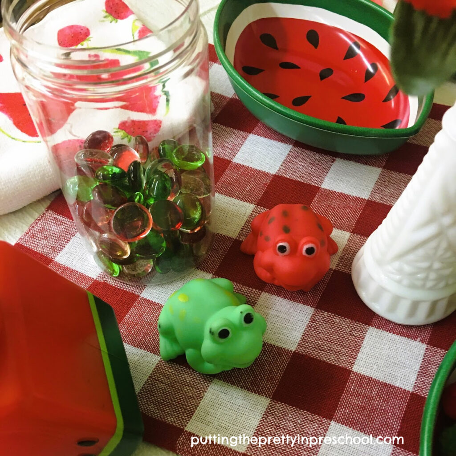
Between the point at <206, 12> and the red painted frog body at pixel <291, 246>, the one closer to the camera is the red painted frog body at pixel <291, 246>.
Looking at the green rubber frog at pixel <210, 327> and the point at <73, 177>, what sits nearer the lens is the green rubber frog at pixel <210, 327>.
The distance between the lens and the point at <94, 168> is 15.0 inches.
